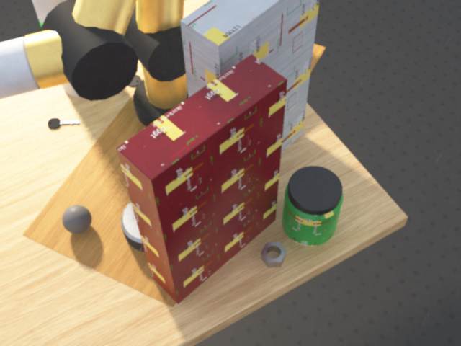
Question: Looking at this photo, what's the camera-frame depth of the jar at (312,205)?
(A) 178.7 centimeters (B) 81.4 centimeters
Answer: B

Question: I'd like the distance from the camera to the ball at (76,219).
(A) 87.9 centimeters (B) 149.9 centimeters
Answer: A

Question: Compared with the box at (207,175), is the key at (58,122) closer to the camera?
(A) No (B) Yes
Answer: A

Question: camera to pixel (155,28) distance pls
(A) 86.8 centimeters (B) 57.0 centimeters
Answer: A

